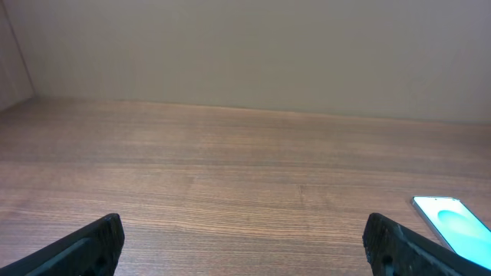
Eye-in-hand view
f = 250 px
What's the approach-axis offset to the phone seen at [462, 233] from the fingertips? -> Around 6.1 inches
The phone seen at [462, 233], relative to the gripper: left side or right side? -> Right
